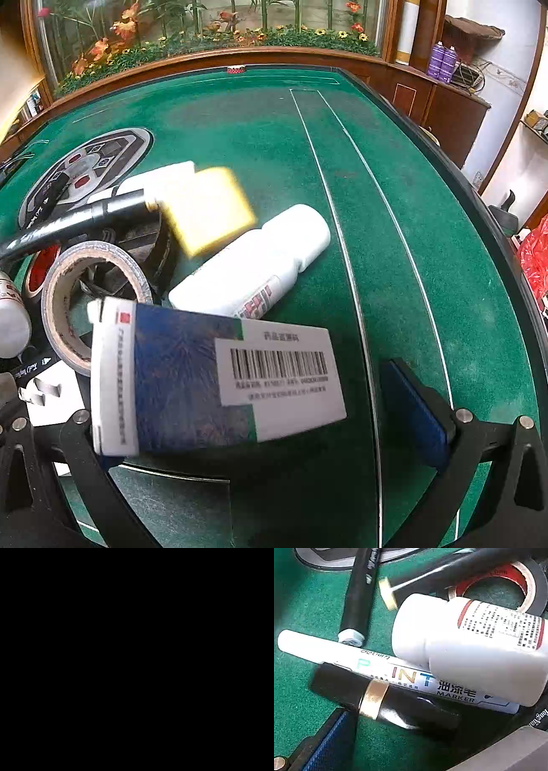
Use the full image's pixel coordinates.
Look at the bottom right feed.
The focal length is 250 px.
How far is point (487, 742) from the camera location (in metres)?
0.096

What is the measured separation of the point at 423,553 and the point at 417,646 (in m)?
0.108

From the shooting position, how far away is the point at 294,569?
0.193 meters

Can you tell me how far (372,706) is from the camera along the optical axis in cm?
10.7

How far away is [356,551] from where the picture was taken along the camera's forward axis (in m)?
0.187

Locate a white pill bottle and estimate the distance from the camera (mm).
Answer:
[481, 649], 81 mm

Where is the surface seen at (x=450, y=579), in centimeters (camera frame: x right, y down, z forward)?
(1.9, -3.9, 11.5)

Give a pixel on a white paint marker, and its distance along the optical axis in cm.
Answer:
(397, 674), 11.0 cm

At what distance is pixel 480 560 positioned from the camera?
114 mm

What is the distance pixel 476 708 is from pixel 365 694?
2.06 inches

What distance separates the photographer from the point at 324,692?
0.116 m

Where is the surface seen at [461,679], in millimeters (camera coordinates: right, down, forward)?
(18, 7, 90)

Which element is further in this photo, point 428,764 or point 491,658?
point 428,764

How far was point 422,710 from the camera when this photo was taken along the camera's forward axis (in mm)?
103

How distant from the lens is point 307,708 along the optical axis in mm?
129

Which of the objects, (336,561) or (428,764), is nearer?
(428,764)

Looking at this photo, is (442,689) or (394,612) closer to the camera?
(442,689)

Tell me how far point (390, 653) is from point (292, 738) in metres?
0.075

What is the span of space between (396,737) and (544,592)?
0.340 feet

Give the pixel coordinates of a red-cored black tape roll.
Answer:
[501,583]
